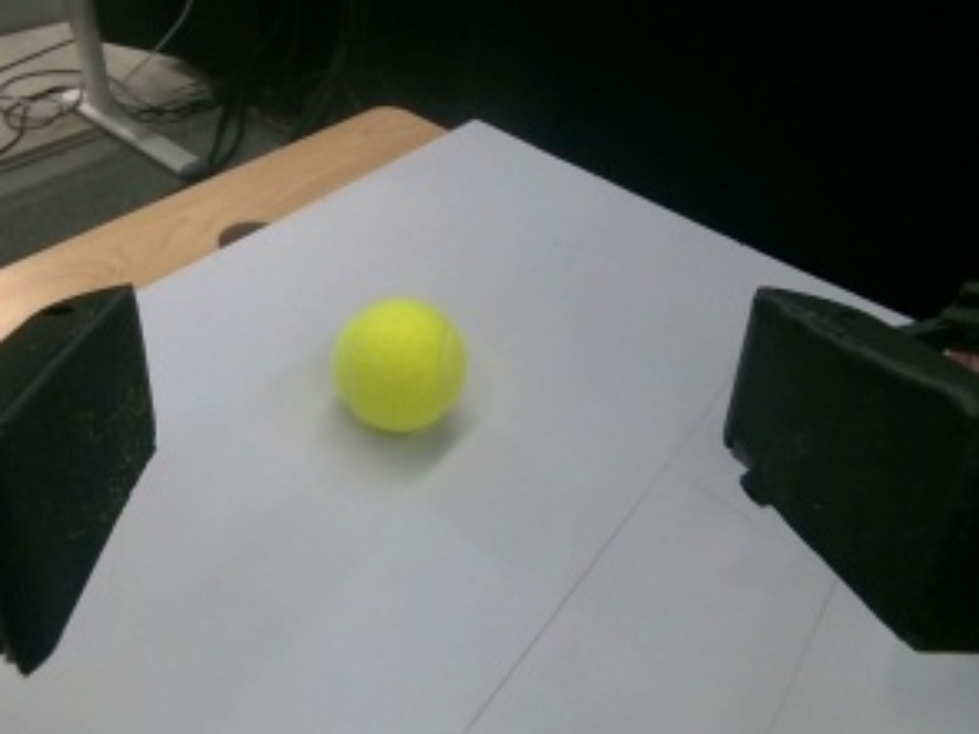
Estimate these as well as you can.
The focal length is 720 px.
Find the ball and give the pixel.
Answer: x=399, y=367
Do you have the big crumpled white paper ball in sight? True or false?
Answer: false
